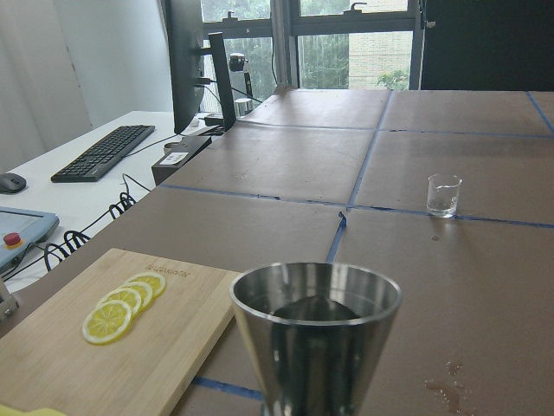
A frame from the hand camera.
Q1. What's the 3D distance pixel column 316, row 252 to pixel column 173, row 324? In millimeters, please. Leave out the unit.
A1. 234

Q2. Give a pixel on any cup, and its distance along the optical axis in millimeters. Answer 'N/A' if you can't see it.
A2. column 444, row 195, 649 millimeters

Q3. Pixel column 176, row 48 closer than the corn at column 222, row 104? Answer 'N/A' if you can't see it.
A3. N/A

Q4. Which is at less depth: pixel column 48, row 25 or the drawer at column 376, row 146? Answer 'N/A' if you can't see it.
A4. N/A

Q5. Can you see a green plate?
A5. no

